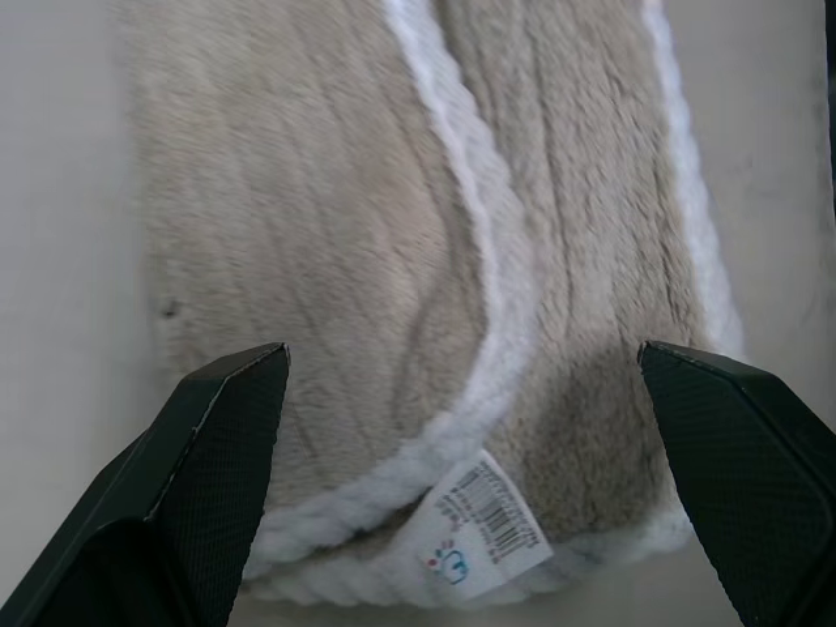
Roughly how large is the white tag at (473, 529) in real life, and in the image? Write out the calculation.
Actual size: about 2.2 cm
Edge pixels: (422, 561), (522, 499)
Apparent size = sqrt((522 - 422)^2 + (561 - 499)^2) = 118 px
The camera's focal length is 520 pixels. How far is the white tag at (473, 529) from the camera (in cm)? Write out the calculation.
Depth = focal length * actual size / apparent size = 520 * 2.2 / 118 = 9.7 cm
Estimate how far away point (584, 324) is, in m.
0.101
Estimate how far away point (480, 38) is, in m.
0.112
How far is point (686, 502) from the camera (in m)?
0.083
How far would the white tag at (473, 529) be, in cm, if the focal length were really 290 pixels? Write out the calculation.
Depth = focal length * actual size / apparent size = 290 * 2.2 / 118 = 5.4 cm
